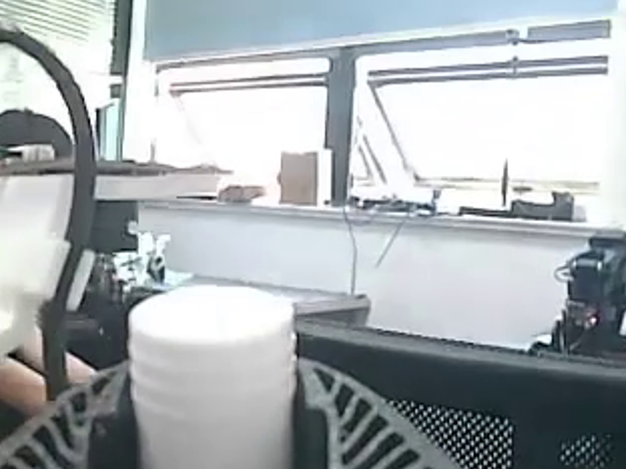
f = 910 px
Would you say the spot at pixel column 402, row 339 is behind the spot at pixel column 506, row 225, depth-wise, from the camera's view? Write 1 for yes and 0 for no. Answer: 0
Would you say the spot at pixel column 536, row 113 is behind the spot at pixel column 209, row 111, depth-wise, from the camera's view? Write 1 for yes and 0 for no. Answer: 0
Distance of the spot at pixel column 354, row 233 from the lens? [cm] A rough figure will do. Answer: 276 centimeters
Guess how far the spot at pixel column 488, row 25 is from the lens. [cm] A rough figure will do. Answer: 247 centimeters
Depth estimate for the spot at pixel column 309, row 11, please. [cm] A rough figure will do. Answer: 279 centimeters
Measure the spot at pixel column 536, row 113 to the spot at pixel column 506, row 225, straight line. [cm] A rough figure will do. Answer: 31 centimeters
